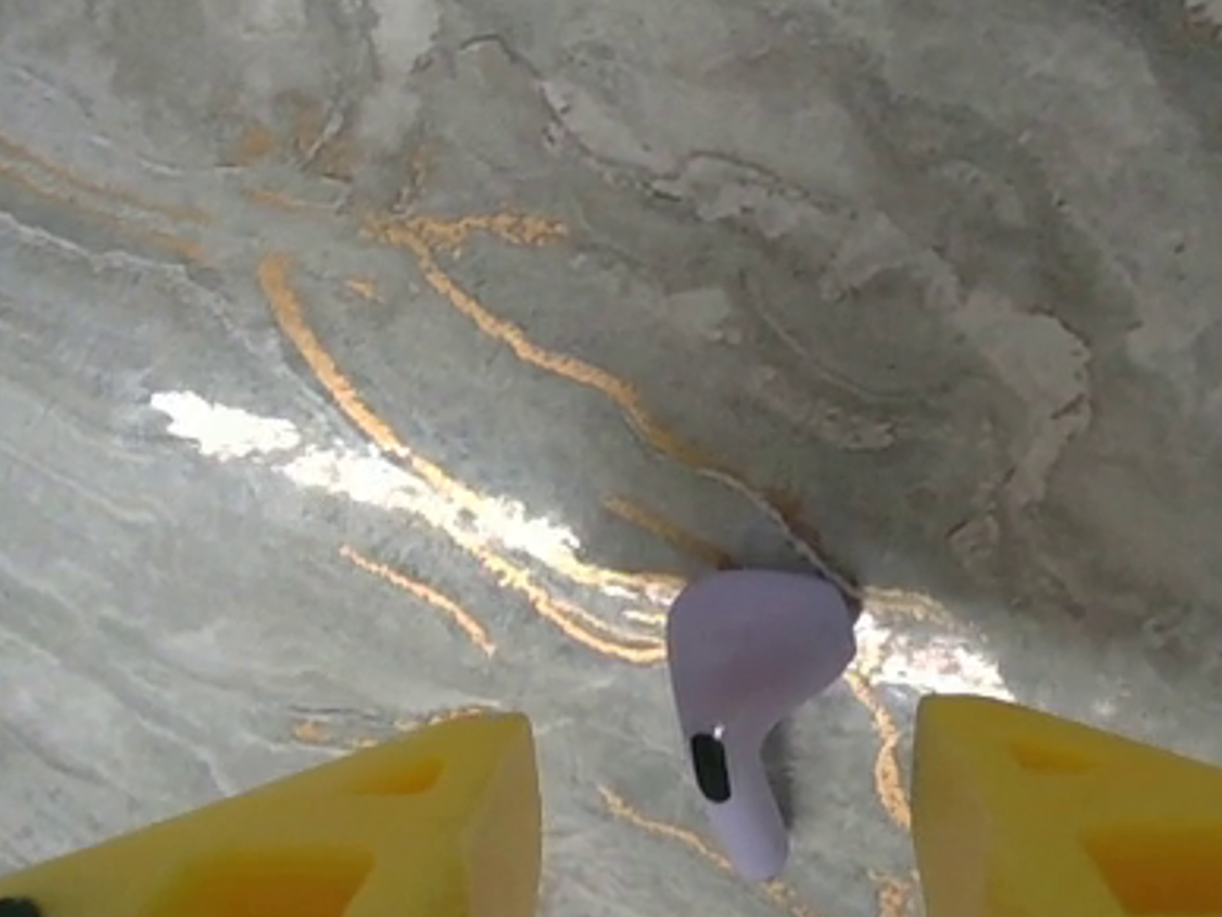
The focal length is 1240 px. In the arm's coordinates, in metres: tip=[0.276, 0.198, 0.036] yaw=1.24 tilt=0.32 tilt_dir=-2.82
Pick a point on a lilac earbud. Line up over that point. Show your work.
Lilac earbud: at (757, 641)
Where the gripper would land: (748, 689)
Error right in the picture ≈ 0.000 m
Error up in the picture ≈ 0.003 m
Picture right, in the arm's axes = (cos(yaw), sin(yaw)) = (cos(1.24), sin(1.24)) = (0.325, 0.946)
Picture up, in the arm's axes = (-sin(yaw), cos(yaw)) = (-0.946, 0.325)
Move = error right · picture right + error up · picture up = 0.000 · (0.325, 0.946) + 0.003 · (-0.946, 0.325) = (-0.003, 0.001) m
New position = tip + move = (0.276, 0.198) + (-0.003, 0.001) = (0.273, 0.199) m
Distance to move = √((-0.003)² + 0.001²) = 0.003 m
Lined up already (within 0.02 m)? 0.003 < 0.02, so yes
